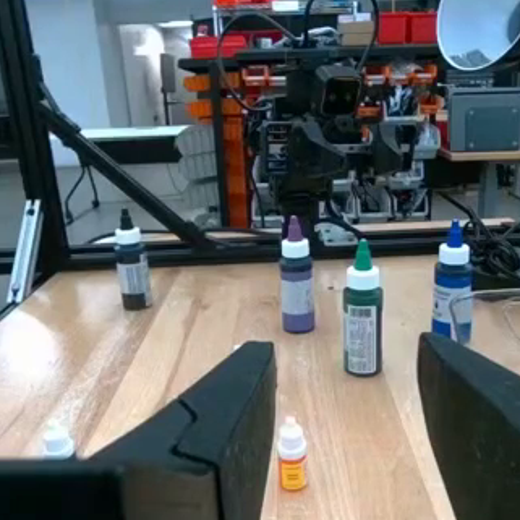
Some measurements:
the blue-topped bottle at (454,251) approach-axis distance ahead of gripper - 360 millimeters
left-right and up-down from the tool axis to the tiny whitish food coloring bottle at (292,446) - 14 millimeters left, then 166 millimeters down
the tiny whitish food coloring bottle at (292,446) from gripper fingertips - 238 millimeters
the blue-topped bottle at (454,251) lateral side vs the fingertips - right
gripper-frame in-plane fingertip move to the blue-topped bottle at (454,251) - 133 millimeters right, then 105 millimeters down
